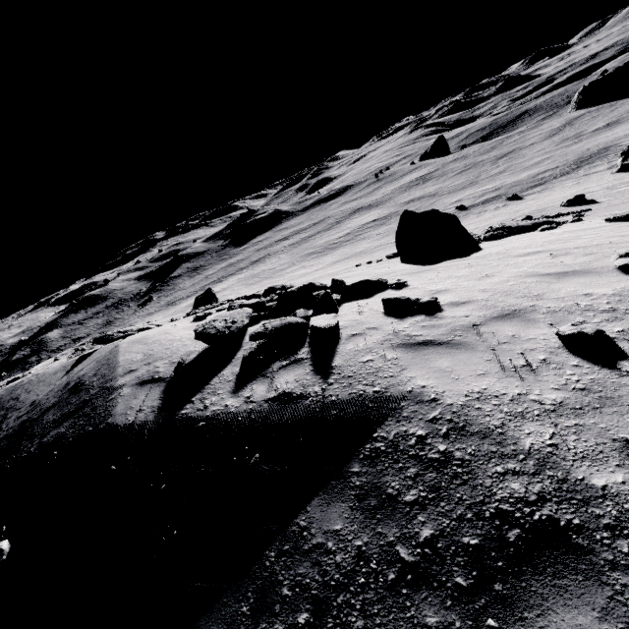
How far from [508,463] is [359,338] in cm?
335

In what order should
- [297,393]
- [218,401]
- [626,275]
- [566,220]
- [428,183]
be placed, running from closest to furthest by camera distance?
[297,393] < [218,401] < [626,275] < [566,220] < [428,183]

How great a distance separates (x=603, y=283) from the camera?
6.06m

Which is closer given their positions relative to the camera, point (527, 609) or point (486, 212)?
point (527, 609)

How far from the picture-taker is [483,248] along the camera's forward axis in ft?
41.3

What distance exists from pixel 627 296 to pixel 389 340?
415 cm

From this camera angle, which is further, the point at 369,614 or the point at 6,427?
the point at 6,427

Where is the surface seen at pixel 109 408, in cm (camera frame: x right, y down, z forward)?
(-432, 198, 663)

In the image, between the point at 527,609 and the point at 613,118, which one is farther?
the point at 613,118

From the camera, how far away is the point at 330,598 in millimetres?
2812

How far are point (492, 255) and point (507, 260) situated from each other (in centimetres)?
134

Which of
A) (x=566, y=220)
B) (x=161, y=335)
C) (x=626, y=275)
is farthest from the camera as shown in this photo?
(x=566, y=220)

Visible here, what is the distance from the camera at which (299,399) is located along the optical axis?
480 cm

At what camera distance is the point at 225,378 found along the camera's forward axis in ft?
20.1

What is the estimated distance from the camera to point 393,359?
507 centimetres

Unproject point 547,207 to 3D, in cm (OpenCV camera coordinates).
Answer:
(1858, -849, 2503)

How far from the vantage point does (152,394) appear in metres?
6.45

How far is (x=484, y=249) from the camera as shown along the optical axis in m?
12.2

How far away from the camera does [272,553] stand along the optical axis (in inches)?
131

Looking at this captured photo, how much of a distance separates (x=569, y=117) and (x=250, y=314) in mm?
88173

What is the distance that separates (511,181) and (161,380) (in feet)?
165

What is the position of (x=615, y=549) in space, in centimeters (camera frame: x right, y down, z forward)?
(221, 173, 231)

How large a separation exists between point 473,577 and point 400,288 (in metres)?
7.00
